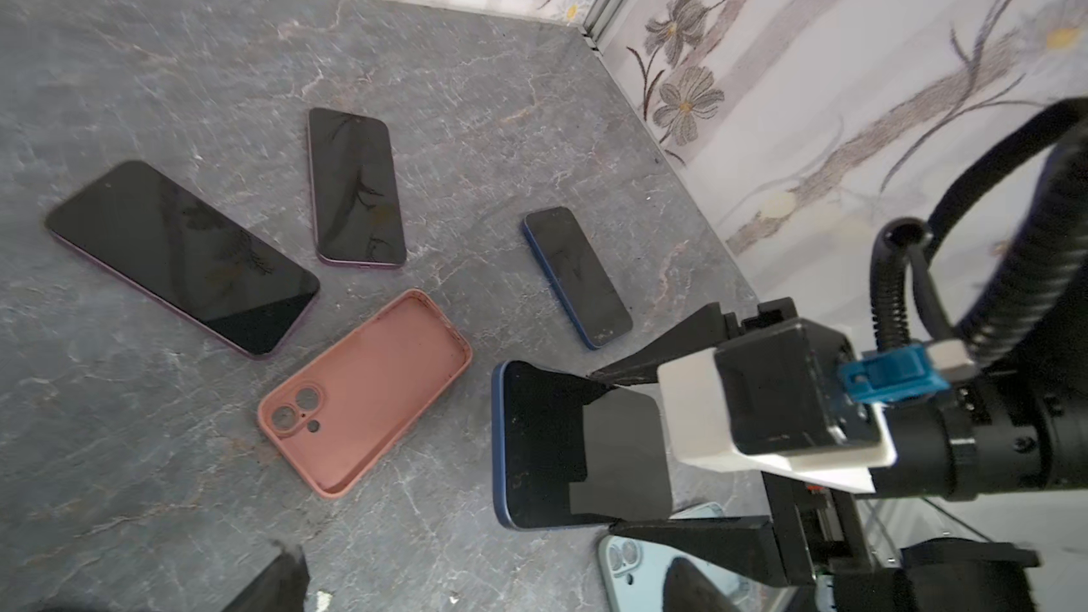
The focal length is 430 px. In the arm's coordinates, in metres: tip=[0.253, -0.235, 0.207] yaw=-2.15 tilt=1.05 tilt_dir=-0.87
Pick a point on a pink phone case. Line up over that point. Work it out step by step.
Pink phone case: pixel (368, 392)
Spot straight below the gripper: (327, 584)
Error right in the image ~ 0.010 m
Error up in the image ~ 0.111 m
Image right, in the arm's axes = (cos(yaw), sin(yaw)) = (cos(-2.15), sin(-2.15)) = (-0.547, -0.837)
Image up, in the arm's axes = (-sin(yaw), cos(yaw)) = (0.837, -0.547)
Move = error right * image right + error up * image up = 0.010 * (-0.547, -0.837) + 0.111 * (0.837, -0.547) = (0.087, -0.069) m
New position = tip + move = (0.253, -0.235) + (0.087, -0.069) = (0.340, -0.304) m
Length of the move = sqrt(0.087**2 + (-0.069)**2) = 0.111 m
Lined up to begin with (within 0.02 m)? 0.111 >= 0.02, so no
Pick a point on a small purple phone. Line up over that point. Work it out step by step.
Small purple phone: pixel (355, 185)
Spot straight below the gripper: (327, 584)
Error right in the image ~ -0.024 m (measured in the arm's xy plane; from this camera angle, the point appears right of the landing spot)
Error up in the image ~ 0.274 m
Image right, in the arm's axes = (cos(yaw), sin(yaw)) = (cos(-2.15), sin(-2.15)) = (-0.547, -0.837)
Image up, in the arm's axes = (-sin(yaw), cos(yaw)) = (0.837, -0.547)
Move = error right * image right + error up * image up = -0.024 * (-0.547, -0.837) + 0.274 * (0.837, -0.547) = (0.242, -0.130) m
New position = tip + move = (0.253, -0.235) + (0.242, -0.130) = (0.495, -0.365) m
Length of the move = sqrt(0.242**2 + (-0.130)**2) = 0.275 m
Lined up to begin with (within 0.02 m)? 0.275 >= 0.02, so no
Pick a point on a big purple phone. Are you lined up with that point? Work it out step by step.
Big purple phone: pixel (178, 256)
Spot straight below the gripper: (327, 584)
Error right in the image ~ -0.122 m
Error up in the image ~ 0.174 m
Image right, in the arm's axes = (cos(yaw), sin(yaw)) = (cos(-2.15), sin(-2.15)) = (-0.547, -0.837)
Image up, in the arm's axes = (-sin(yaw), cos(yaw)) = (0.837, -0.547)
Move = error right * image right + error up * image up = -0.122 * (-0.547, -0.837) + 0.174 * (0.837, -0.547) = (0.212, 0.007) m
New position = tip + move = (0.253, -0.235) + (0.212, 0.007) = (0.465, -0.228) m
Length of the move = sqrt(0.212**2 + 0.007**2) = 0.212 m
Lined up (within 0.02 m)? 0.212 >= 0.02, so no
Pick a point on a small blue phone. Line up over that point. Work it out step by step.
Small blue phone: pixel (577, 276)
Spot straight below the gripper: (327, 584)
Error right in the image ~ 0.200 m
Error up in the image ~ 0.255 m
Image right, in the arm's axes = (cos(yaw), sin(yaw)) = (cos(-2.15), sin(-2.15)) = (-0.547, -0.837)
Image up, in the arm's axes = (-sin(yaw), cos(yaw)) = (0.837, -0.547)
Move = error right * image right + error up * image up = 0.200 * (-0.547, -0.837) + 0.255 * (0.837, -0.547) = (0.104, -0.307) m
New position = tip + move = (0.253, -0.235) + (0.104, -0.307) = (0.357, -0.542) m
Length of the move = sqrt(0.104**2 + (-0.307)**2) = 0.324 m
Lined up to begin with (within 0.02 m)? 0.324 >= 0.02, so no
